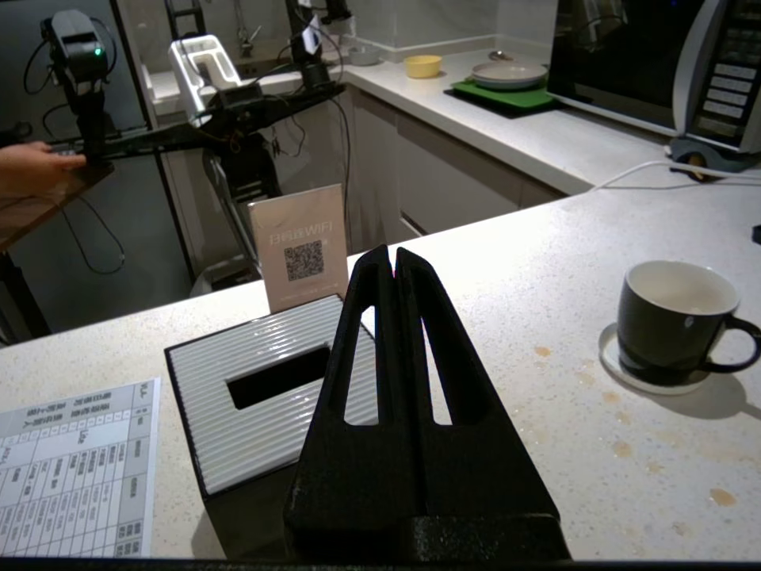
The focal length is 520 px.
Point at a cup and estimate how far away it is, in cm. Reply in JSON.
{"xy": [677, 320], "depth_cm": 43.9}
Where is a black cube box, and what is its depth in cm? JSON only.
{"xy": [259, 381], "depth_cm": 32.2}
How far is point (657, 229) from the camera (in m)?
0.73
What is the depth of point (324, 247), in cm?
57.9
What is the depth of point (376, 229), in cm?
195.6
